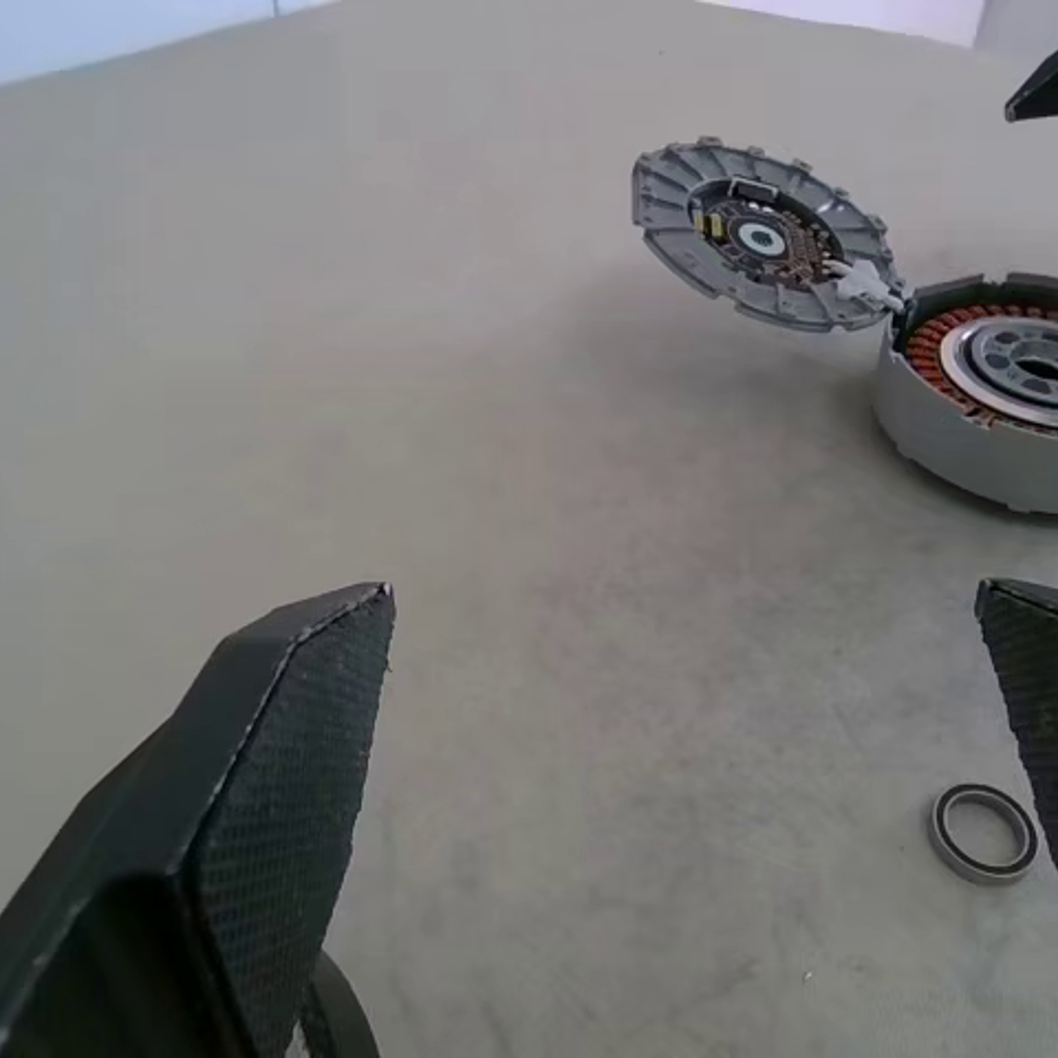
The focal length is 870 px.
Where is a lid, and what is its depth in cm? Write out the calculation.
Location: (757, 232)
Opposite edges: (633, 194), (900, 278)
Span in the image = √((900 − 633)² + (278 − 194)²) = 280 px
Physical span ≈ 8.6 cm
Depth = focal length × physical span ÷ span in the image = 870 × 8.6 ÷ 280 = 26.7 cm
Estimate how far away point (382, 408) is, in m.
0.258
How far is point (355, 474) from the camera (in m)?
0.237
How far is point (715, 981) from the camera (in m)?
0.143
